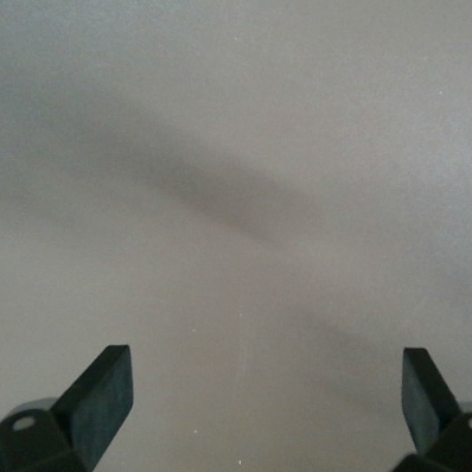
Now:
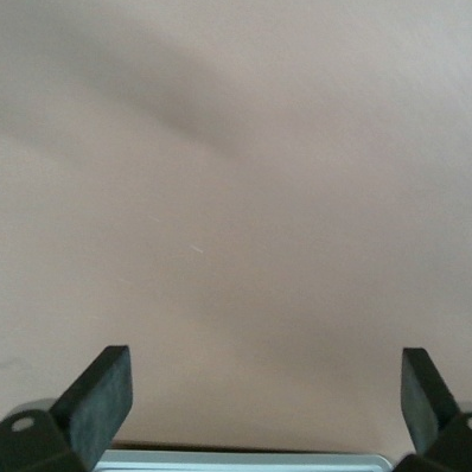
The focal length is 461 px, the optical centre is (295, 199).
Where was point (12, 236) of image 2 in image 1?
hidden
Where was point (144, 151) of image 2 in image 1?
[181, 361]
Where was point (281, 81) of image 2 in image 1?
[320, 288]
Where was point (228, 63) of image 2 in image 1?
[265, 274]
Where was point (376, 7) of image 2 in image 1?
[413, 213]
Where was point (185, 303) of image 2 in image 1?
out of view
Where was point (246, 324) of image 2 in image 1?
out of view
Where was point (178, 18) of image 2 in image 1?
[216, 235]
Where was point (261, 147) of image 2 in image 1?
[302, 353]
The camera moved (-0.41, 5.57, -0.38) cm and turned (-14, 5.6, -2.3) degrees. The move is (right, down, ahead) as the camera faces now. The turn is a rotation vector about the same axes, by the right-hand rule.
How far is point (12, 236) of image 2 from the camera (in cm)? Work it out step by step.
Same point in image 1: hidden, so can't triangulate
Estimated depth: about 30.6 cm
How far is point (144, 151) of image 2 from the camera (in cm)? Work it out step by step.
Same point in image 1: (181, 361)
Lens distortion: small
With the camera's turn undone = (181, 361) rotated by (14, -5.6, 2.3) degrees = (135, 240)
Parallax in y = 240 - 151 = 89 px
Pixels from centre = 240 - 199 = 41 px
Depth = (focal length * move down - pixels from centre * move ahead) / parallax = (461 * 5.57 - 41 * (-0.38)) / 89 = (2567.77 - (-15.58)) / 89 = 2583.35 / 89 = 29.0 cm
